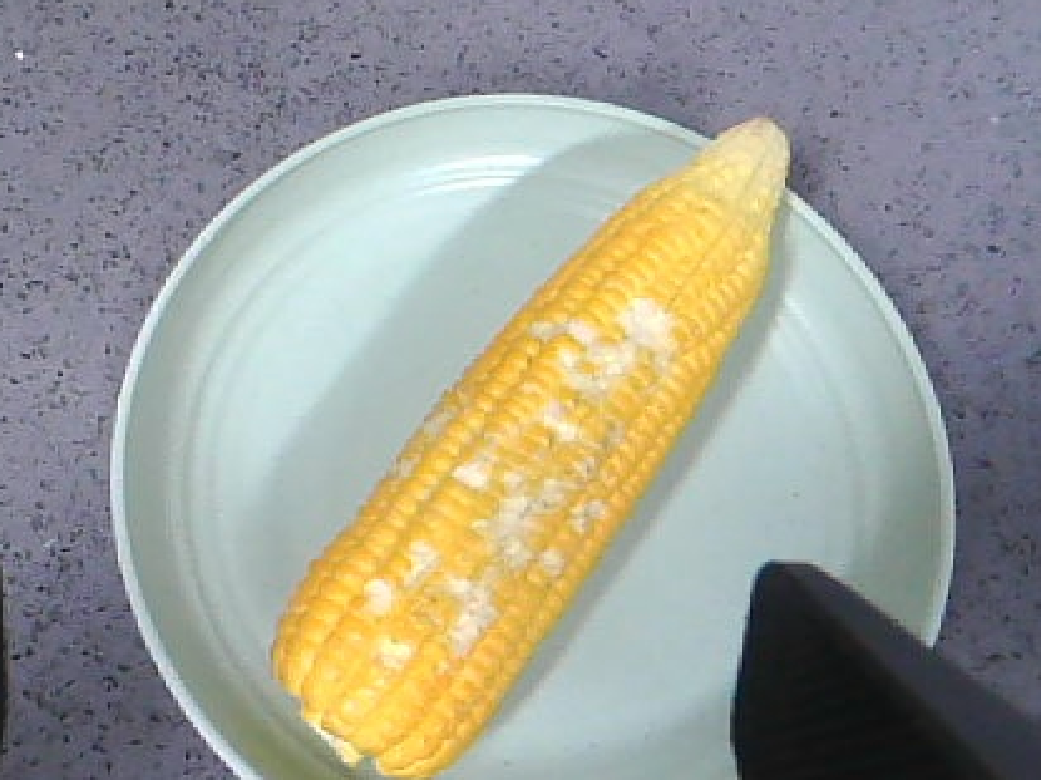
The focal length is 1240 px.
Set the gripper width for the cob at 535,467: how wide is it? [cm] About 4.5 cm across.
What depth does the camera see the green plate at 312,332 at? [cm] Its depth is about 31.7 cm.
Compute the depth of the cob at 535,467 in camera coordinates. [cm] 25.7 cm from the camera.
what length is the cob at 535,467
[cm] About 17.7 cm.
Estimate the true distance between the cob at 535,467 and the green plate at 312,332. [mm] It's about 83 mm.
